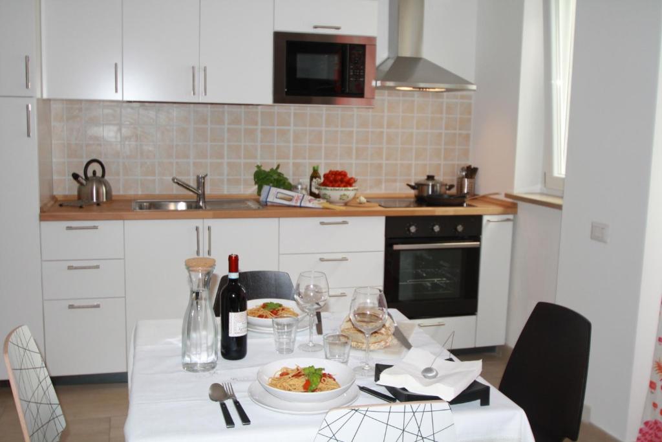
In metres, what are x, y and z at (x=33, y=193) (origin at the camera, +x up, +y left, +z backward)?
(0.14, 1.45, -3.22)

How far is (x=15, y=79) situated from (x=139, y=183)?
0.95 meters

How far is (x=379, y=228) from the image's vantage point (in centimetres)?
368

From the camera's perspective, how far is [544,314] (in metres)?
2.06

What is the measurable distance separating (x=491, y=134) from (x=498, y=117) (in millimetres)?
127

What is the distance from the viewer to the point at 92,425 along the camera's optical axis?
303cm

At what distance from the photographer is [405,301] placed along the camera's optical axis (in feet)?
12.4

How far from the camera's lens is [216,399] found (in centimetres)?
155

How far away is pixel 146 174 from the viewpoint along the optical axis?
3.91 meters

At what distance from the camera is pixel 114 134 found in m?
3.83

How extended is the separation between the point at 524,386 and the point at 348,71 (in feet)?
7.38

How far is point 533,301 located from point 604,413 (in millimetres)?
890

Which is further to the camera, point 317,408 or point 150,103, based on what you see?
point 150,103

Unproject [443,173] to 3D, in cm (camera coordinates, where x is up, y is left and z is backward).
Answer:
(32, -75, -439)

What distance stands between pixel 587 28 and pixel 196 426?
250 cm

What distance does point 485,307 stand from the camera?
3.91m

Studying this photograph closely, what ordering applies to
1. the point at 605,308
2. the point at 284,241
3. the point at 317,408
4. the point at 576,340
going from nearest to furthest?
the point at 317,408, the point at 576,340, the point at 605,308, the point at 284,241

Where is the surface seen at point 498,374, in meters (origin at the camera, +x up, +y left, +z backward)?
(-0.86, -0.94, -3.71)

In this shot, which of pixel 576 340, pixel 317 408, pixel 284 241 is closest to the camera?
pixel 317 408

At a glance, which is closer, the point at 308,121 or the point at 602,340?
the point at 602,340

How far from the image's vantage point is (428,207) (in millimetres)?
3754

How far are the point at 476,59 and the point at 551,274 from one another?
5.09 feet
